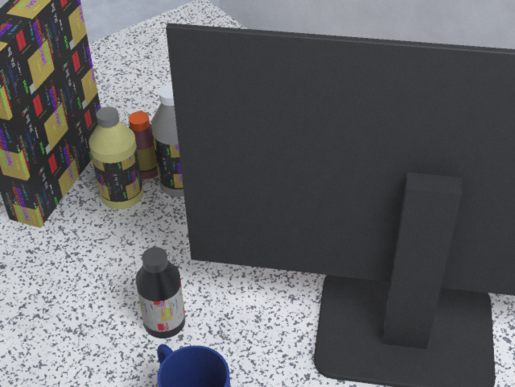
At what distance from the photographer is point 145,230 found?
1.179m

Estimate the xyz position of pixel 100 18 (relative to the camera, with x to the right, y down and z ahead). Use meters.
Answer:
(-0.544, -0.605, 2.842)

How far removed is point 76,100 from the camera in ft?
3.931

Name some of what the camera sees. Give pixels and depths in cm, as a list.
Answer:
- mug [191,368]: 95.3 cm

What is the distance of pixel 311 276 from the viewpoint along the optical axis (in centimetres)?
111.3

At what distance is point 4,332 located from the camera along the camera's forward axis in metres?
1.054

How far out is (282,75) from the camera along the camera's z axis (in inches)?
31.09

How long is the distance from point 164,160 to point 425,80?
1.665 feet

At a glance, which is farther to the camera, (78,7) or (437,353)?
(78,7)

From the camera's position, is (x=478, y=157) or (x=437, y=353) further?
(x=437, y=353)

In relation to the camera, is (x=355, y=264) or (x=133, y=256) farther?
(x=133, y=256)

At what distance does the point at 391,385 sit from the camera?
98.6cm

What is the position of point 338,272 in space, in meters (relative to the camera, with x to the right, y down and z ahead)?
(0.097, 0.094, 0.979)

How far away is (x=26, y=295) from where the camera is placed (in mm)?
1097

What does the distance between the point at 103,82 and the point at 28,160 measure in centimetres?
35.6

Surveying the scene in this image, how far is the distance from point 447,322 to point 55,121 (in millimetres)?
601

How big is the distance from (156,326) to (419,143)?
0.415 meters

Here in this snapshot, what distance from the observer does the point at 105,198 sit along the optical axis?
1.204m
